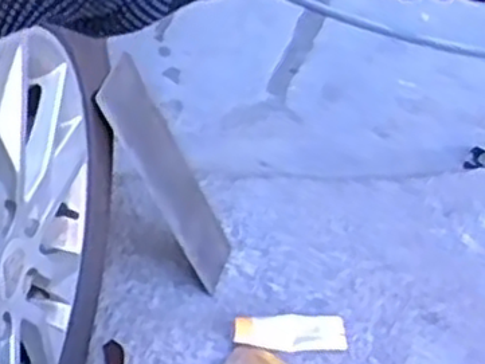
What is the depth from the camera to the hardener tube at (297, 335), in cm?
109.3
